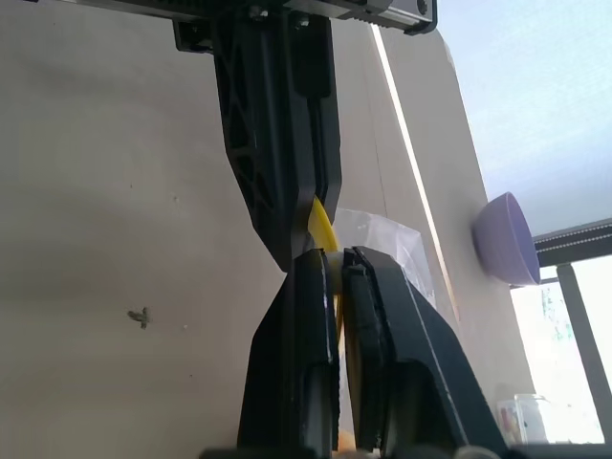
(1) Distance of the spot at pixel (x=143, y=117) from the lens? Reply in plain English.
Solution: 0.162 metres, roughly.
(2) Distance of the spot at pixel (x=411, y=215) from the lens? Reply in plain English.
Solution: 0.374 metres, roughly.
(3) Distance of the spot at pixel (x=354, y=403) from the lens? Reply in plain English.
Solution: 0.071 metres, roughly.
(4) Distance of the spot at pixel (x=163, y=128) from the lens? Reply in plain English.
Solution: 0.169 metres, roughly.
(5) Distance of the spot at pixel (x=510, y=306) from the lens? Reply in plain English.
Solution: 0.579 metres, roughly.
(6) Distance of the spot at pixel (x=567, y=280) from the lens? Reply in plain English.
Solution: 0.773 metres, roughly.
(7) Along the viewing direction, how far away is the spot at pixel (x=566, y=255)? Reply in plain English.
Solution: 0.760 metres, roughly.
